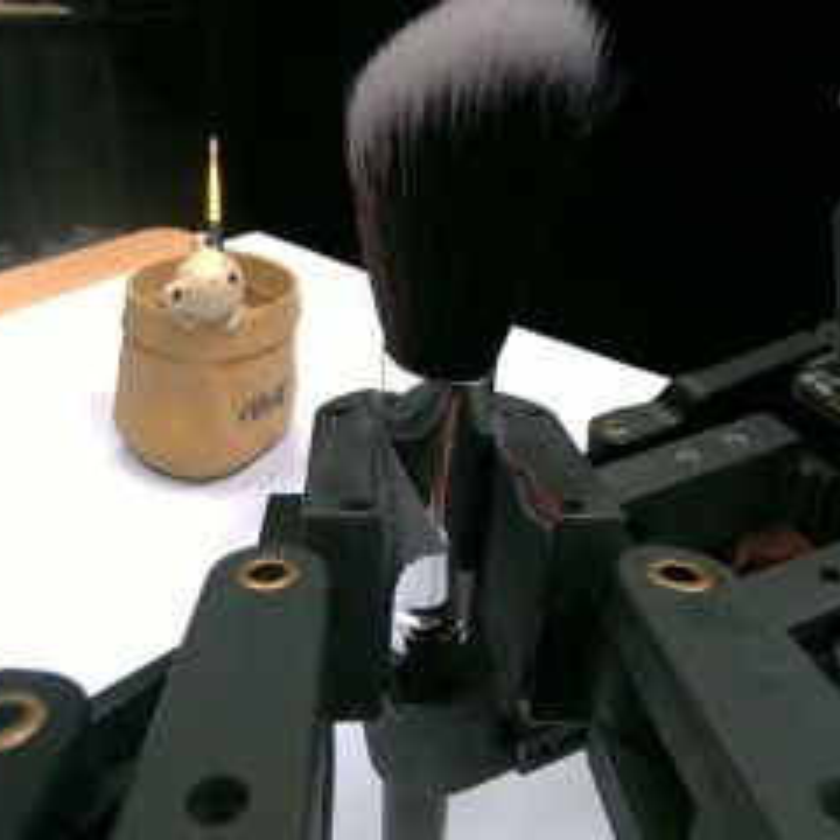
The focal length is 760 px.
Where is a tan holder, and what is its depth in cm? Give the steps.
Position in the image: (208, 376)
Opposite edges: (119, 361), (294, 369)
Span in pixels = √((294 - 119)² + (369 - 361)²) = 175 px
Actual span ≈ 7.4 cm
Depth = focal length × actual span / span in pixels = 760 × 7.4 / 175 = 32.1 cm
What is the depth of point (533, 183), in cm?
7.6
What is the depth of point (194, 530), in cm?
30.6
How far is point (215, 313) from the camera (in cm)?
28.2
